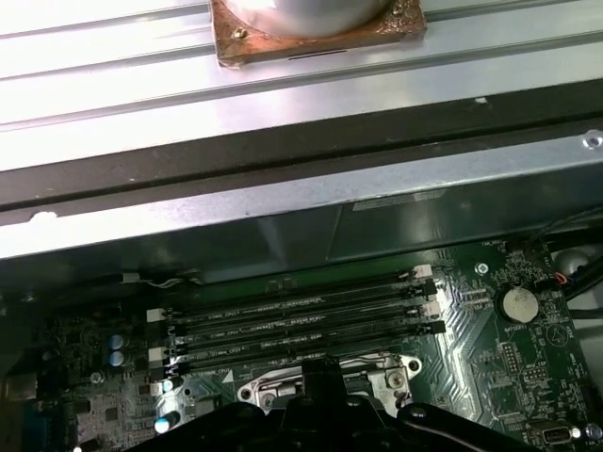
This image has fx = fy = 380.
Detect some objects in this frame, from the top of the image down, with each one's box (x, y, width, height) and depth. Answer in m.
- copper heatsink: [211, 0, 216, 67]; 0.274 m
- black cable: [523, 205, 80, 44]; 0.188 m
- black cable: [544, 221, 59, 32]; 0.241 m
- green circuit board: [52, 240, 547, 211]; 0.207 m
- black cable: [562, 256, 41, 45]; 0.226 m
- black memory slot: [173, 272, 228, 45]; 0.217 m
- black memory slot: [180, 292, 224, 44]; 0.213 m
- black cable: [569, 308, 34, 11]; 0.228 m
- black memory slot: [178, 321, 267, 52]; 0.210 m

